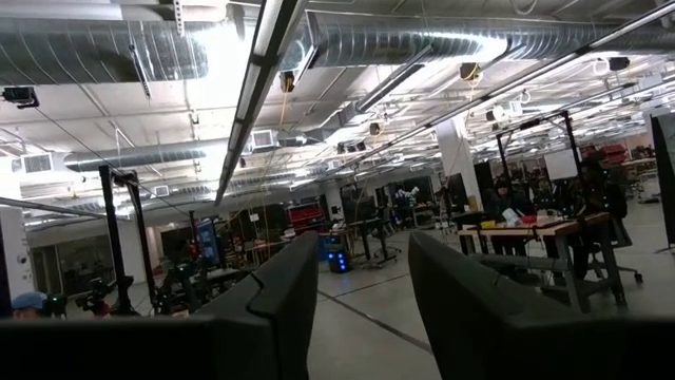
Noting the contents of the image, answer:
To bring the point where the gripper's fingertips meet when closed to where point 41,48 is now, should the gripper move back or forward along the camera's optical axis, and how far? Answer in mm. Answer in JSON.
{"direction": "forward", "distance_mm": 2029}

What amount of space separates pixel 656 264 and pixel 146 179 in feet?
22.753

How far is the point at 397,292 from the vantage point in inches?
184.35

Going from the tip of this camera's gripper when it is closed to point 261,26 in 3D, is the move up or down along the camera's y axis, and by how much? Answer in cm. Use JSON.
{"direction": "up", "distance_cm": 83.6}

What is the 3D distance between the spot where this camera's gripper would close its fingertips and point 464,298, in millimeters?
41

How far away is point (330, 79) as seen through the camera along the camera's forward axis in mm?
4615

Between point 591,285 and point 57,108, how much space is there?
5.725 meters

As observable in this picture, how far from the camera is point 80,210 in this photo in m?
5.263

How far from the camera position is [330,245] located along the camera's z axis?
625.4 cm

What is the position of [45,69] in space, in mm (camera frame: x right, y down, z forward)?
(-1925, -785, 2256)

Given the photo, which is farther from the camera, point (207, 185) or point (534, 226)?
point (207, 185)

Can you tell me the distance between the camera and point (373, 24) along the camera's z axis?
2.961 m

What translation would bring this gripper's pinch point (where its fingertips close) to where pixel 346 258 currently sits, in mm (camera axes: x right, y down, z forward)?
(175, 1263, 6163)

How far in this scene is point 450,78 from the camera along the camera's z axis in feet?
16.719

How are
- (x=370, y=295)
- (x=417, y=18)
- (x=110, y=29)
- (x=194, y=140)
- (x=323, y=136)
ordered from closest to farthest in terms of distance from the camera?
(x=110, y=29), (x=417, y=18), (x=370, y=295), (x=194, y=140), (x=323, y=136)

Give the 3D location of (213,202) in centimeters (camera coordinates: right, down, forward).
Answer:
(-207.8, 24.3, 580.3)

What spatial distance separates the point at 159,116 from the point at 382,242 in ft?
13.179

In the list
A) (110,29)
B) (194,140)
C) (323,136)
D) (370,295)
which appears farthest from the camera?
(323,136)

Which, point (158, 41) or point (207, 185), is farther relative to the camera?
point (207, 185)

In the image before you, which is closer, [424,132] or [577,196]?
[577,196]

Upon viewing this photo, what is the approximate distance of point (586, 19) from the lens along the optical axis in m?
3.672

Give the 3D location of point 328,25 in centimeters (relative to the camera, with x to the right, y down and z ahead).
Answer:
(-6.4, -133.4, 282.0)

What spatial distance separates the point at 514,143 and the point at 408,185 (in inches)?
81.60

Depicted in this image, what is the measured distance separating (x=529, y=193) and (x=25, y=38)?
14.169ft

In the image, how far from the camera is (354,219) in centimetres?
621.4

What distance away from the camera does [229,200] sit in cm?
588.0

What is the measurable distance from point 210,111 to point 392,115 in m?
2.966
